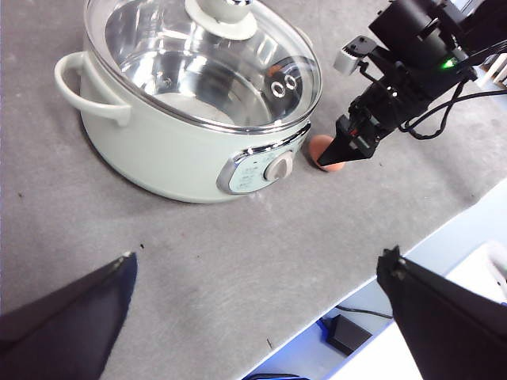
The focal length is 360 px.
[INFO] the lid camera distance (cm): 46.4
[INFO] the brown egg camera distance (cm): 50.8
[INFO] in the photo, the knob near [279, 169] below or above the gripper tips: above
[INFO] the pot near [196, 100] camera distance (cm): 48.7
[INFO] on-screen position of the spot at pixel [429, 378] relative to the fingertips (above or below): below
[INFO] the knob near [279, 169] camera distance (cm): 36.0
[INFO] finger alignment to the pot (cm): 8.6 left, then 1.5 up
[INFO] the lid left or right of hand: left
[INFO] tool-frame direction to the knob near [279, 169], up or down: down
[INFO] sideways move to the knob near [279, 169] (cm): 2.0 right
